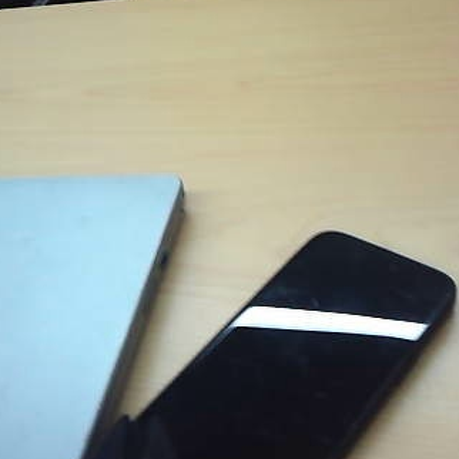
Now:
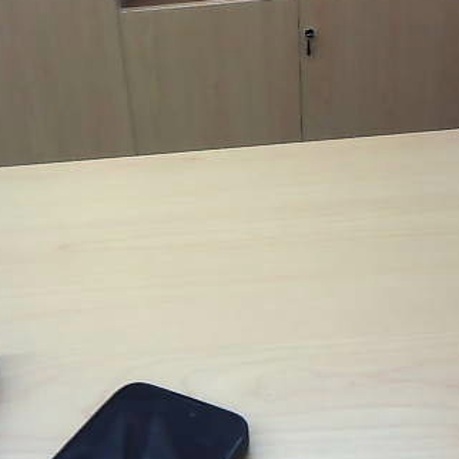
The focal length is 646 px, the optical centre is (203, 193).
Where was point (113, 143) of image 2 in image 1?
out of view
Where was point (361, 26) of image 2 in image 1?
out of view
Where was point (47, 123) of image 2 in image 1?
out of view
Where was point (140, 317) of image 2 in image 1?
[328, 161]
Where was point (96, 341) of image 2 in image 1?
[284, 184]
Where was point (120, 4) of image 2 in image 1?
out of view
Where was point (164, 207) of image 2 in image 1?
[349, 40]
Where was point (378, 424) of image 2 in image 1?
out of view
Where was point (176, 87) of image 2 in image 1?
out of view
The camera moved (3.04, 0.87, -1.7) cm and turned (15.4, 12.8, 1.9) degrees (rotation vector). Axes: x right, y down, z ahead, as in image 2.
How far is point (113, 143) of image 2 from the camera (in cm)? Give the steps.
Same point in image 1: out of view, so can't triangulate
Depth by eye ≈ 197.4 cm
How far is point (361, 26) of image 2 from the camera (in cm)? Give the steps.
Same point in image 1: out of view, so can't triangulate
Depth by eye ≈ 183.4 cm
